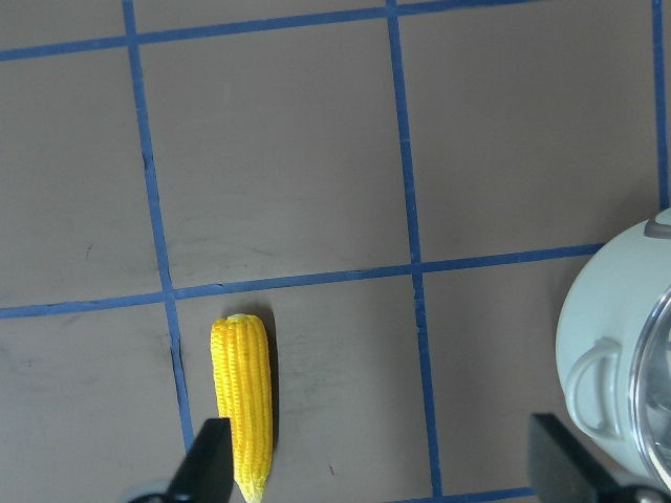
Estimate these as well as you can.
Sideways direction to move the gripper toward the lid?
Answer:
right
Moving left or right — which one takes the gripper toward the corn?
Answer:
left
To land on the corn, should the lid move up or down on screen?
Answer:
up
